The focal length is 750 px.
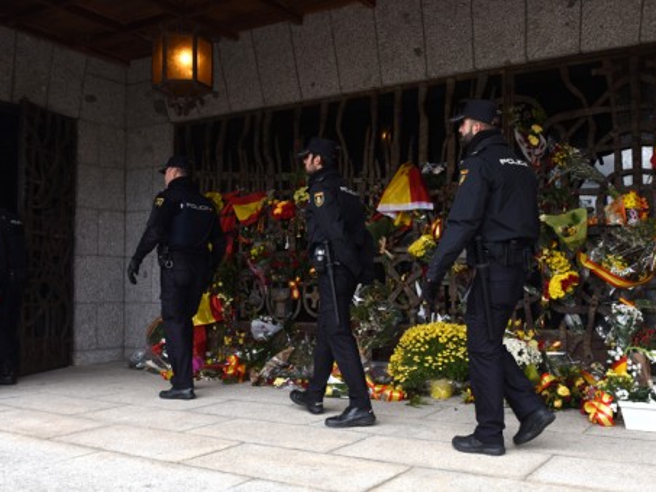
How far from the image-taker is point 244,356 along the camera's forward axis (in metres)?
7.66

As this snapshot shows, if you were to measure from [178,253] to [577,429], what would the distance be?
3.49 m

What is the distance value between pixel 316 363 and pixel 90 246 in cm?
461

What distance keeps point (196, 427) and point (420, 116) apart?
394cm

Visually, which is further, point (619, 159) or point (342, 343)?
point (619, 159)

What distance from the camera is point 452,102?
7.41 m

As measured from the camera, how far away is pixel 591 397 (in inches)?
209

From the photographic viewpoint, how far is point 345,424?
5081 millimetres

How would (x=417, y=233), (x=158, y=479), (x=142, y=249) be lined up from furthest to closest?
(x=417, y=233), (x=142, y=249), (x=158, y=479)

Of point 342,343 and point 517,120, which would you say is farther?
point 517,120

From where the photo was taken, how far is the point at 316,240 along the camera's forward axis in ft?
17.5

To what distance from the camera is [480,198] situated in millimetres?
4139

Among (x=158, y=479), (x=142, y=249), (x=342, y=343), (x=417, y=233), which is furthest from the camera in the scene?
(x=417, y=233)

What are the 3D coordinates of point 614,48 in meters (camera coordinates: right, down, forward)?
(2.51, -1.73, 6.43)

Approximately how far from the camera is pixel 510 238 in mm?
4170

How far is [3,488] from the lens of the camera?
12.1ft

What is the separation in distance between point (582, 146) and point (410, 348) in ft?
7.96

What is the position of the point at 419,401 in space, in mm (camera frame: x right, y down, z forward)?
(734, 1251, 6009)

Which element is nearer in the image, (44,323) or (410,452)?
(410,452)

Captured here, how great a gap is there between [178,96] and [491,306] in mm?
4340

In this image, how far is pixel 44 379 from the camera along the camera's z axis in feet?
25.6

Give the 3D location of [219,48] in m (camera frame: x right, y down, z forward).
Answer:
(-1.27, -2.32, 8.93)

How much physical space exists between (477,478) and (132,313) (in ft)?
21.5
